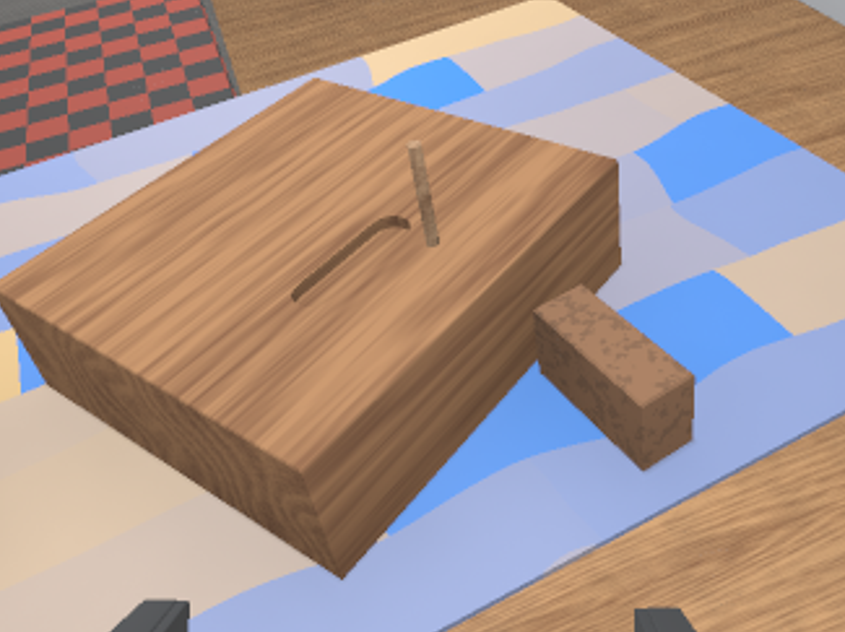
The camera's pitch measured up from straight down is 49 deg.
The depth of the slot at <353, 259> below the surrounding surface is 0.5 cm.
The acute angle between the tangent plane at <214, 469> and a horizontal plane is 90 deg.
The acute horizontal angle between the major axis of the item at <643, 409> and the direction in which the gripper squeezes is 57 deg.
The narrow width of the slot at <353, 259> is 1.4 cm.
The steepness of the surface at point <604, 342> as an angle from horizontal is 0 deg.
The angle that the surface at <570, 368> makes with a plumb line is 0 deg.
